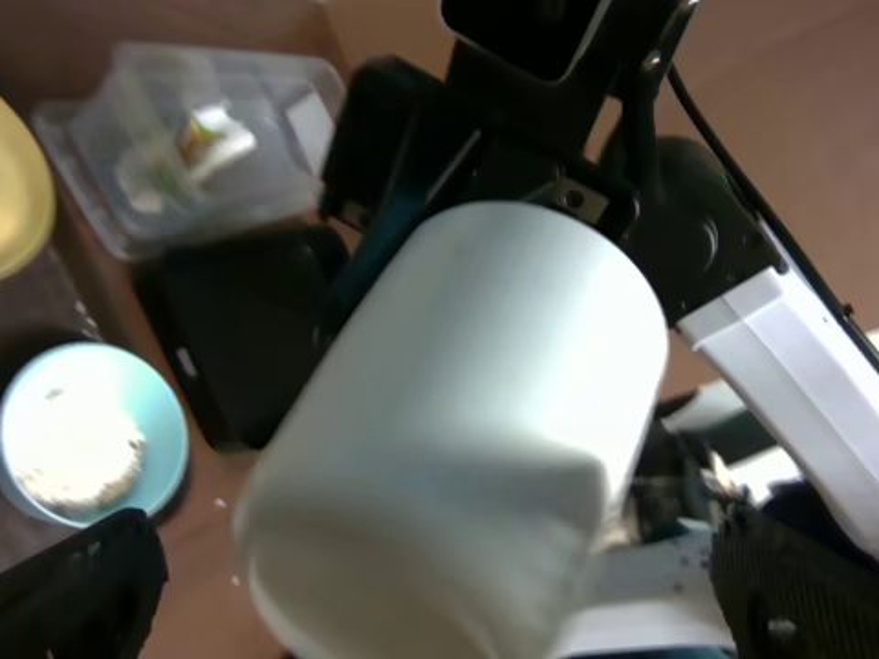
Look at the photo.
[INFO] gripper approach distance the light blue bowl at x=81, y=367: 11.2 in.
[INFO] the light blue bowl offset left or right of the jaws: Left by 9.4 in.
